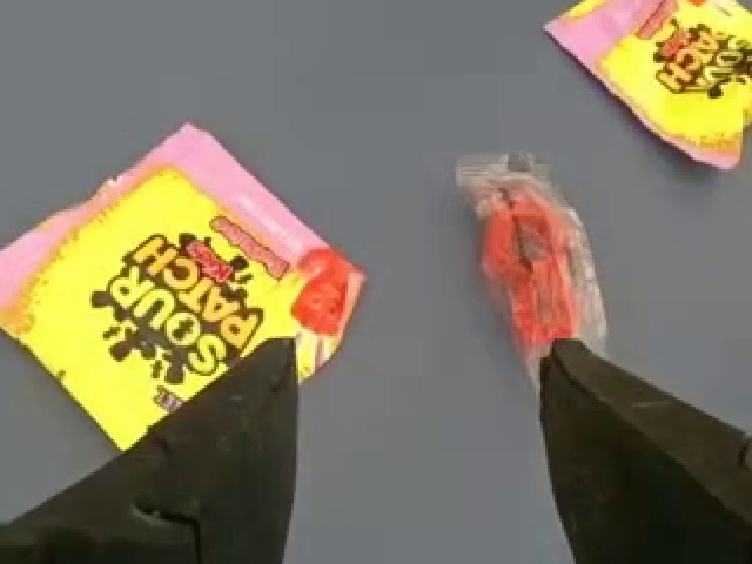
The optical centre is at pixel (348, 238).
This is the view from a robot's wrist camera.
> I'm trying to figure out where the small red wrapped sweet is compared to the tips of the gripper fingers. Can you give me x, y, z in mm? The axes follow the camera: x right, y down, z forward.
[41, -14, 107]
> Tell me the x, y and z of the yellow-pink Sour Patch packet as seen from the camera, in mm, with x right, y down, z forward.
[-49, 12, 197]
